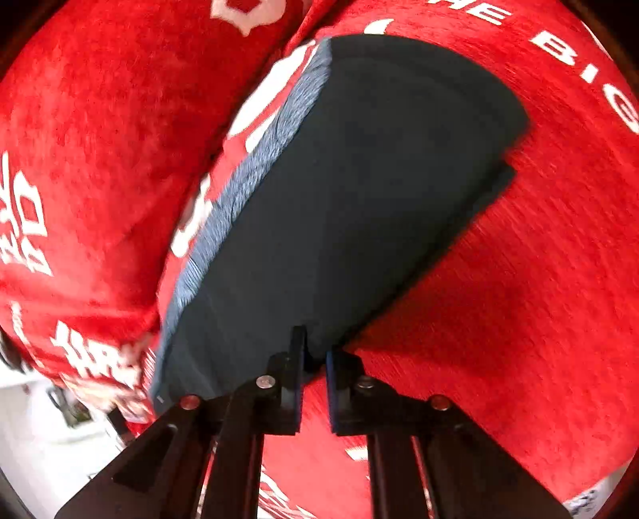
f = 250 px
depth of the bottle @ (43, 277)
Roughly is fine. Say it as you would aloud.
Not in this picture
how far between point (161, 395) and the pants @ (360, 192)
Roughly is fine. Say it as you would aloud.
Fifty-nine centimetres
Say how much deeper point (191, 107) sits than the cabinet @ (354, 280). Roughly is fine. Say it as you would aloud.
Can't see any cabinet
